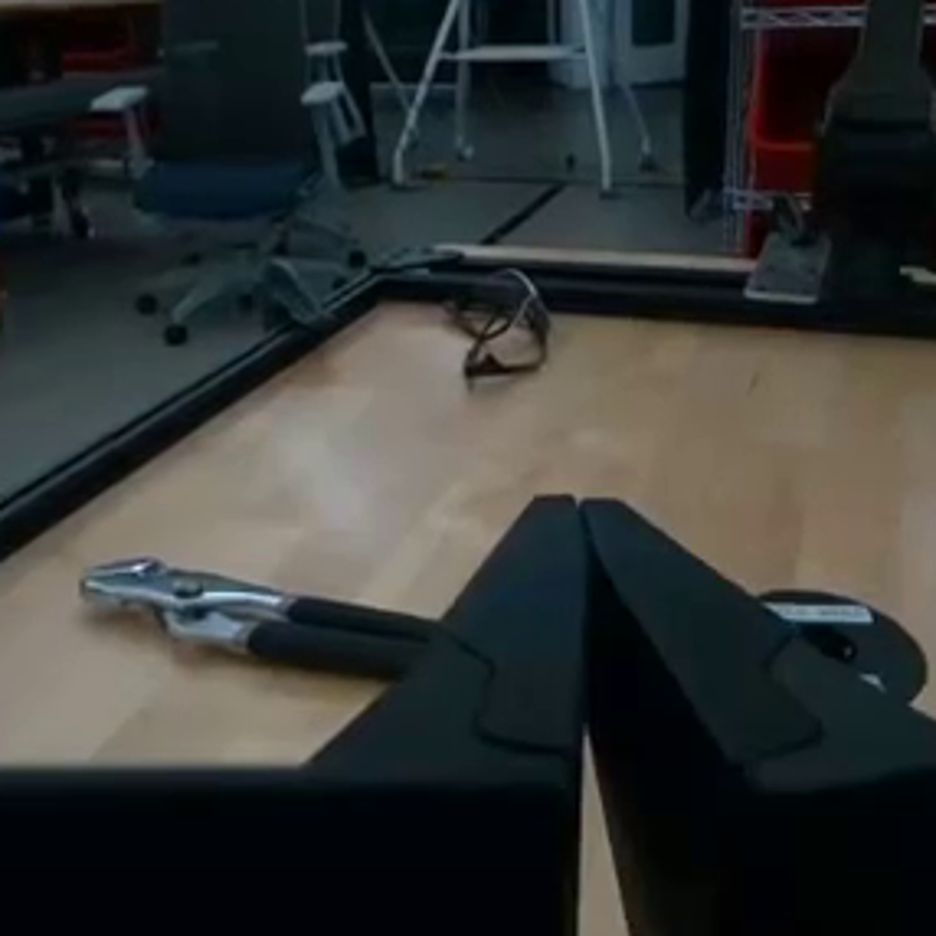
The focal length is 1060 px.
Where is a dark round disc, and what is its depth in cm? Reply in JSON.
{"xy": [842, 623], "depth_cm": 36.0}
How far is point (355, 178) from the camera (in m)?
4.996
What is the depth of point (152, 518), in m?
0.517
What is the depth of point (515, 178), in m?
5.093
